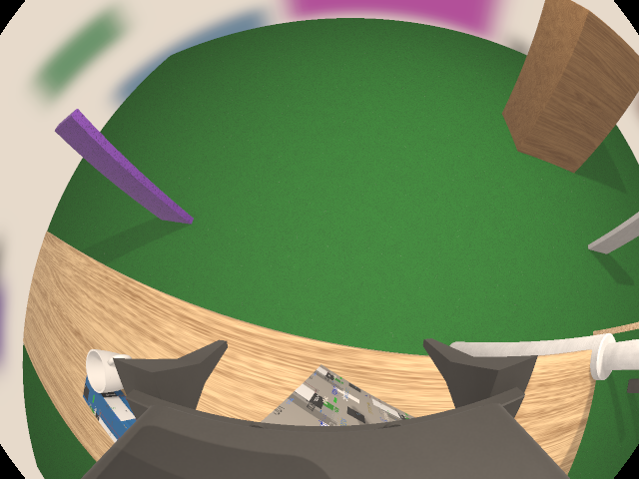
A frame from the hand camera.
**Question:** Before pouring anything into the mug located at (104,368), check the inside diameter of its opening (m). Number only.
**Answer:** 0.070

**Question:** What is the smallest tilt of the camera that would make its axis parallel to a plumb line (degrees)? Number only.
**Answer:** 24

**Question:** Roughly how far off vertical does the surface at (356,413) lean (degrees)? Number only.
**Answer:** 0

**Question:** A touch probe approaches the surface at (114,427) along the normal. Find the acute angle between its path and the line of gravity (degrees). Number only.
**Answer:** 0

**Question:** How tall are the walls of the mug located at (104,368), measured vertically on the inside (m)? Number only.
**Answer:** 0.066

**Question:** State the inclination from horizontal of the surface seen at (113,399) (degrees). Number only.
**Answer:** 89

